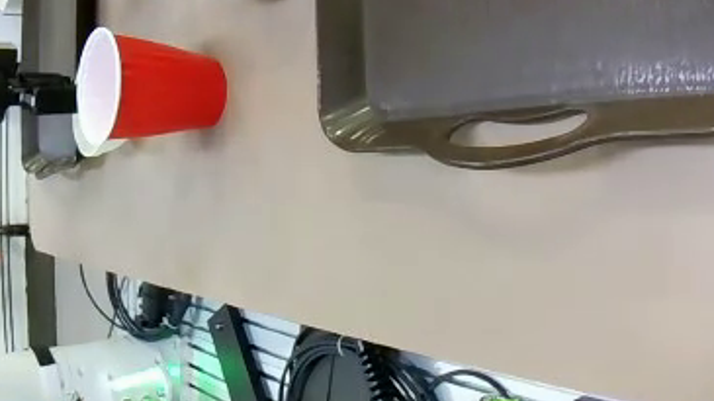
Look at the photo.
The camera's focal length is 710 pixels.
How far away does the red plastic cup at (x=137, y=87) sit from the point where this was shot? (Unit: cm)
That's 54.4 cm.

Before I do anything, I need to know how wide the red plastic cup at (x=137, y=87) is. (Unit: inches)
About 3.1 in.

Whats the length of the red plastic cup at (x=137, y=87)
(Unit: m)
Probably 0.131 m.

